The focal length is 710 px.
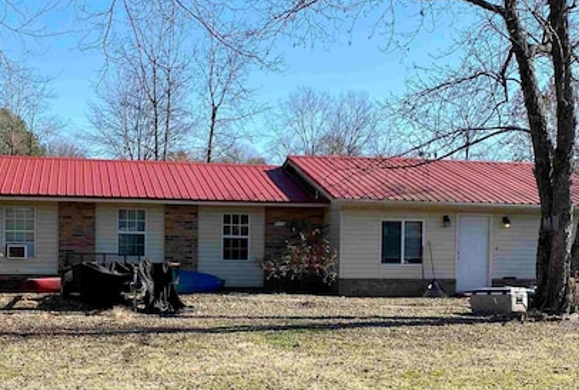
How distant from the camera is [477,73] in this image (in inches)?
567

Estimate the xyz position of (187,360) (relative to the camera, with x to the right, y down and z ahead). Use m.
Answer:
(-1.27, 2.07, 8.71)

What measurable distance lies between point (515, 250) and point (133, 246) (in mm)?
10583

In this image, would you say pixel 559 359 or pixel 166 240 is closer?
pixel 559 359

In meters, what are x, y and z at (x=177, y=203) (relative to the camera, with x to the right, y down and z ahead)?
(-2.97, 0.23, 18.58)

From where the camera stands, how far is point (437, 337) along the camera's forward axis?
11.3m

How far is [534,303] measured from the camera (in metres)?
14.5

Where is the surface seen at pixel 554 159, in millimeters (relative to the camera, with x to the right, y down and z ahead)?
(5149, -689, 14119)

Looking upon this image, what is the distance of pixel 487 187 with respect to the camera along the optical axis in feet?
68.1

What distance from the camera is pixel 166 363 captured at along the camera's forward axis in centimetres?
847

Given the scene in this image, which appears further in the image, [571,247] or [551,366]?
[571,247]

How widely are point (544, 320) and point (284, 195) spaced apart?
817 centimetres

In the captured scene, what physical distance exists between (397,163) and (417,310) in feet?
21.2

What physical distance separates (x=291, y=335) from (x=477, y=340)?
9.50ft

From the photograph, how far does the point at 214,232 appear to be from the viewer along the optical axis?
19.3 m

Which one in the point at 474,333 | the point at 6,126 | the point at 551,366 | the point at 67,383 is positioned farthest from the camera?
the point at 6,126

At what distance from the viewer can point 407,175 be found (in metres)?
21.2

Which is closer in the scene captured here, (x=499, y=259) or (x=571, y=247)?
(x=571, y=247)

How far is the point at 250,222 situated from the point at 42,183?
5.69 meters

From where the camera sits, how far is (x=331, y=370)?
834 cm

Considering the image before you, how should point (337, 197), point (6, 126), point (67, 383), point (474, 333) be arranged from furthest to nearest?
point (6, 126)
point (337, 197)
point (474, 333)
point (67, 383)

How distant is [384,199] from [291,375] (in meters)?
10.8

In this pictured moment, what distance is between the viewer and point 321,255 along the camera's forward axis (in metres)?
18.8
